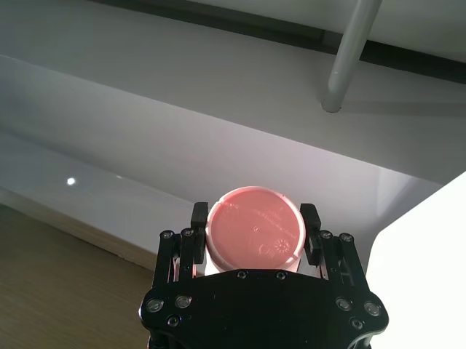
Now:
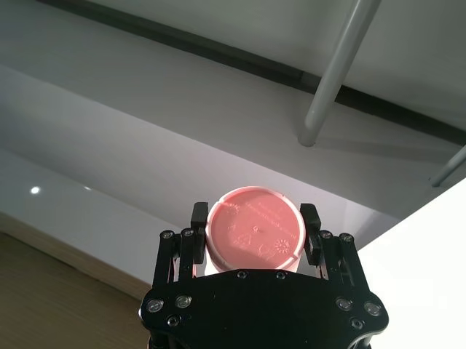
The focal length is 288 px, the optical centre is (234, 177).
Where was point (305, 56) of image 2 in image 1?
[324, 12]
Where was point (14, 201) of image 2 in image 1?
[50, 192]
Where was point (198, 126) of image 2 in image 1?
[213, 101]
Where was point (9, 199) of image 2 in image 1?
[45, 191]
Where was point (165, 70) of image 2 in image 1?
[176, 46]
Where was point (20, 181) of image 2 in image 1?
[53, 173]
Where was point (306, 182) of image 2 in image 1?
[333, 151]
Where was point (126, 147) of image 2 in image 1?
[144, 131]
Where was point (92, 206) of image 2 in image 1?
[120, 192]
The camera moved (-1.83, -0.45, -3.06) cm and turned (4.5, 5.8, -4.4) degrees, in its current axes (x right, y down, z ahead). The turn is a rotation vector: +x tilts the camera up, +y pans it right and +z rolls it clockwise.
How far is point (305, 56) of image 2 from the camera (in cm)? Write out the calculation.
Same point in image 1: (324, 12)
Lens distortion: small
Without the rotation = (324, 12) rotated by (-4.5, -5.8, 4.4) degrees = (301, 50)
Disparity in y = 50 - 56 = -6 px, too small to triangulate
Depth ~ 85.3 cm
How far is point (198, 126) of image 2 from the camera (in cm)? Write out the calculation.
Same point in image 1: (213, 101)
Lens distortion: small
Without the rotation = (213, 101) rotated by (-4.5, -5.8, 4.4) degrees = (189, 122)
Disparity in x = 189 - 198 = -9 px, too small to triangulate
Depth ~ 77.2 cm
